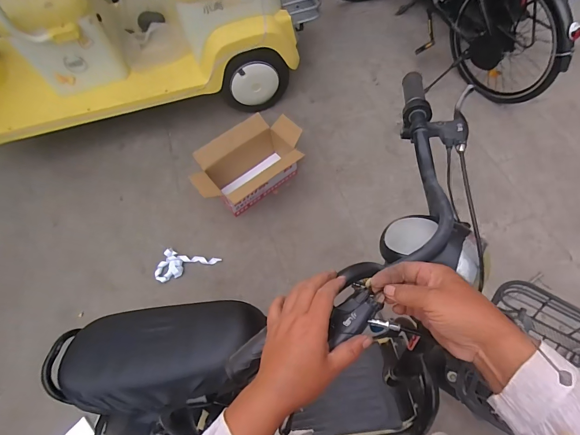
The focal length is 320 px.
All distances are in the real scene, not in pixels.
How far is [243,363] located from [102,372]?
1.521 ft

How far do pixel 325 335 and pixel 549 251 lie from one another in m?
1.635

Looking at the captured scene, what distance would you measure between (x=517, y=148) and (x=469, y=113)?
0.465m

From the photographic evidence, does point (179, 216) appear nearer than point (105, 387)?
No

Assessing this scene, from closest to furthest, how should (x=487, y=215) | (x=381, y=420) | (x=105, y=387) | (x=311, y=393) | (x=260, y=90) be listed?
(x=311, y=393) < (x=105, y=387) < (x=381, y=420) < (x=487, y=215) < (x=260, y=90)

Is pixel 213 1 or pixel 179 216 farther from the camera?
pixel 179 216

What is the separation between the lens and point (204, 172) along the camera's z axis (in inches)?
60.58

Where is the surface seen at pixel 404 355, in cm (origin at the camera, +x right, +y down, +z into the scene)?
(31.2, 37.7, 87.3)

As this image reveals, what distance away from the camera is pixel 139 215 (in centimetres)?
174.4

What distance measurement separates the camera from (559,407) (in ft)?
0.802

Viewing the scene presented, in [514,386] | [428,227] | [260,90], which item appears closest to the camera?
[514,386]

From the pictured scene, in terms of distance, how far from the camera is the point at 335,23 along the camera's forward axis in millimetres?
2398

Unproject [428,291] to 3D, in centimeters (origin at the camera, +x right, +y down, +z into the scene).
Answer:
(13.7, 7.3, 31.8)

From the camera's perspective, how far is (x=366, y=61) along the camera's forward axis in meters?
2.197

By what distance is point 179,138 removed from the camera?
6.447ft

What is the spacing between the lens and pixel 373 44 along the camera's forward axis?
2136mm

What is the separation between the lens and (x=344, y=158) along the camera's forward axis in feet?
5.699

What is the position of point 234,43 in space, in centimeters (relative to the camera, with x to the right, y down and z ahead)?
(-28.4, -89.6, 165.0)

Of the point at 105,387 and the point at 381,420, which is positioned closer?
the point at 105,387

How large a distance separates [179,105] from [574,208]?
6.943ft

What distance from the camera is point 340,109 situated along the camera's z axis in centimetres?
188.7

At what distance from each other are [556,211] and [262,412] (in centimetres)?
177.8

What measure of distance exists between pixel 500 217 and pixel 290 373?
5.464 ft
